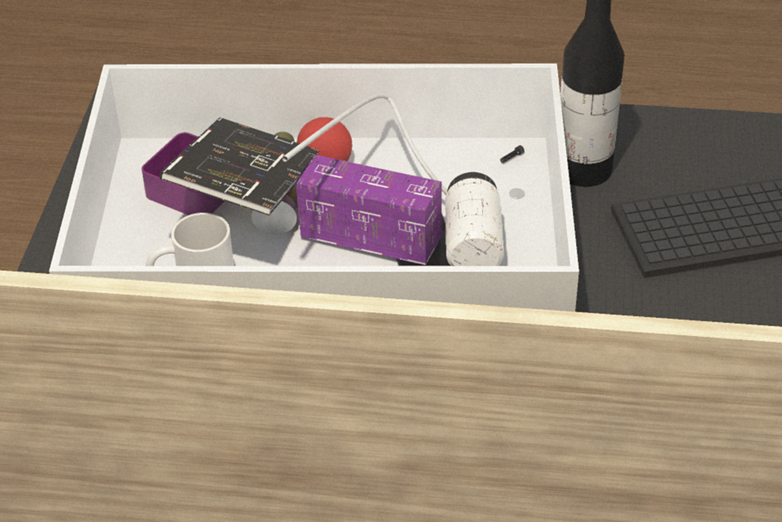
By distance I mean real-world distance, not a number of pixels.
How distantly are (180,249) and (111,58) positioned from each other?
6.258 ft

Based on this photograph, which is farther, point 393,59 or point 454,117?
point 393,59

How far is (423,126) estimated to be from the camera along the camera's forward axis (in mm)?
2080

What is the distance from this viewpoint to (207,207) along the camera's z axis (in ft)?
6.456

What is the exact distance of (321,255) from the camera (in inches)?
75.65

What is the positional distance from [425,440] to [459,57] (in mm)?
2143

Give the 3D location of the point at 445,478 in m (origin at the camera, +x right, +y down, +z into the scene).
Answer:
(0.057, 0.226, 1.591)

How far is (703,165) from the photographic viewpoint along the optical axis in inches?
80.54

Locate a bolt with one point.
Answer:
[513, 153]

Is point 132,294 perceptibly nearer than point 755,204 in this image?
Yes

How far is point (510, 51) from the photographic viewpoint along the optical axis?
11.821 ft

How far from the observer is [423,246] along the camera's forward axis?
6.139 ft

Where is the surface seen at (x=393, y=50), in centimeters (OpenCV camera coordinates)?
(0.5, -49.8, 361.5)

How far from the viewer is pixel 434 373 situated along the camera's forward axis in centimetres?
148.4

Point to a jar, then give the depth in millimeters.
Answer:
(473, 222), 1829 millimeters

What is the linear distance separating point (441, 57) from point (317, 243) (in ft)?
5.665

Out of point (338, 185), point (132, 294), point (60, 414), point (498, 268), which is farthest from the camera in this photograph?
point (338, 185)

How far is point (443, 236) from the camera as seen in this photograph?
6.337 feet

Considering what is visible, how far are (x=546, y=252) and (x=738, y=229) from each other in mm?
244
